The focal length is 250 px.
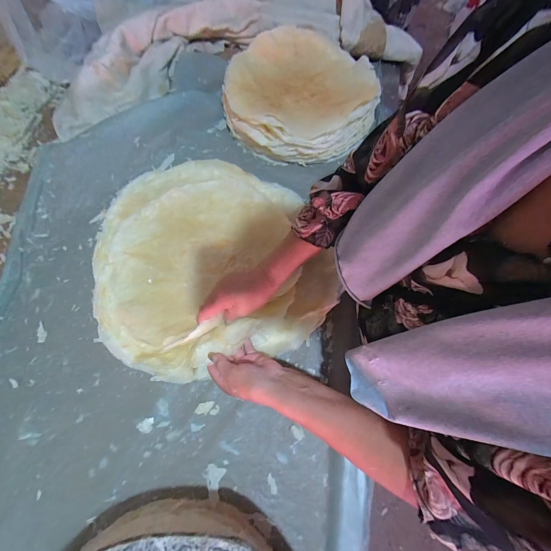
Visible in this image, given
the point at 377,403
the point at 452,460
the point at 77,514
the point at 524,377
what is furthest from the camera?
the point at 77,514

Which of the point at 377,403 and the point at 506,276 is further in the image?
the point at 377,403

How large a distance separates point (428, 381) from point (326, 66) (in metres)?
0.78

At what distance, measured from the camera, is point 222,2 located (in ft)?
2.31

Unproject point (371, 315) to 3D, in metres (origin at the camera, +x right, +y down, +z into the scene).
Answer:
(0.120, 0.050, 0.309)

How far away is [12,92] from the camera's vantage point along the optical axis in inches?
27.59

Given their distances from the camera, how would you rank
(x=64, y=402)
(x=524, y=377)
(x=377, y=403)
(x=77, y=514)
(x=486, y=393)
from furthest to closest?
1. (x=64, y=402)
2. (x=77, y=514)
3. (x=377, y=403)
4. (x=486, y=393)
5. (x=524, y=377)

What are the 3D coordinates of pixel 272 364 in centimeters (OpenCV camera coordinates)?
(-0.5, 12.9, 36.0)

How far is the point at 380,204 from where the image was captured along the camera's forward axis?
0.27 m

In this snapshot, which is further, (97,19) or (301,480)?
(97,19)

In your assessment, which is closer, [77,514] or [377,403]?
[377,403]

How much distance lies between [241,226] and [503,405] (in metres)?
0.44

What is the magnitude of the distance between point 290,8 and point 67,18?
2.043ft

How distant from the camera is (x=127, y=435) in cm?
41.0

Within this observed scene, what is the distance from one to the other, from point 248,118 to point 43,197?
0.48 m

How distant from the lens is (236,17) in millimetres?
702

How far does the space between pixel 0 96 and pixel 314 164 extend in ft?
2.93

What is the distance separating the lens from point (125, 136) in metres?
0.58

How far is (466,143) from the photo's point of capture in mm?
182

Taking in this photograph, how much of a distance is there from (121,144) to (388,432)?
755 mm

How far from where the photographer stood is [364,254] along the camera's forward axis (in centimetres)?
28.4

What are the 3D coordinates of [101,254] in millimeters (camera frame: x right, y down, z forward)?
(-356, -42, 507)

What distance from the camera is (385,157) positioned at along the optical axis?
0.937ft
